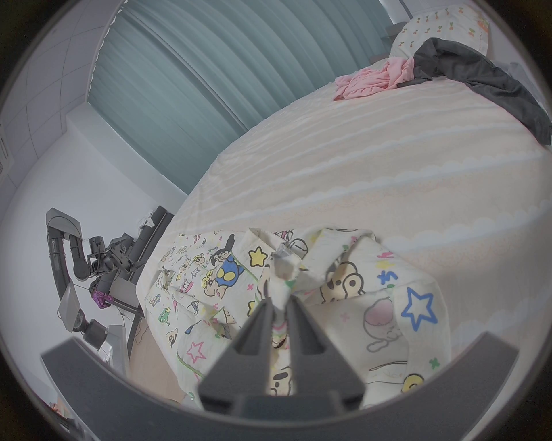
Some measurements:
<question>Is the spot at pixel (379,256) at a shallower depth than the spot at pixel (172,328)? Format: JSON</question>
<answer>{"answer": true}</answer>
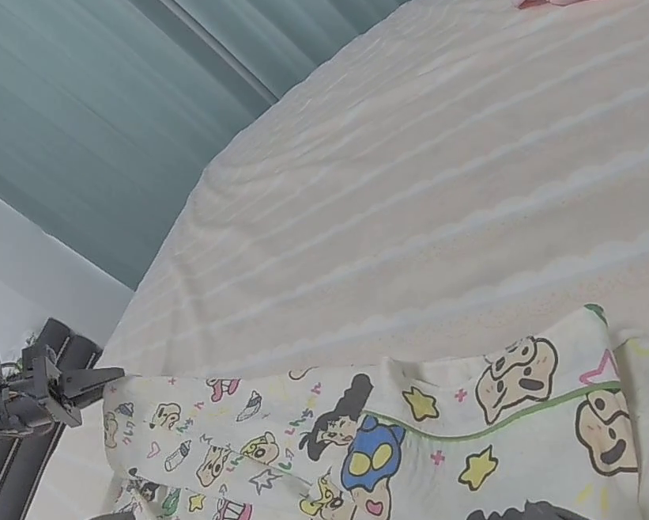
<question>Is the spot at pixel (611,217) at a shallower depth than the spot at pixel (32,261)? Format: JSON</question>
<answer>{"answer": true}</answer>
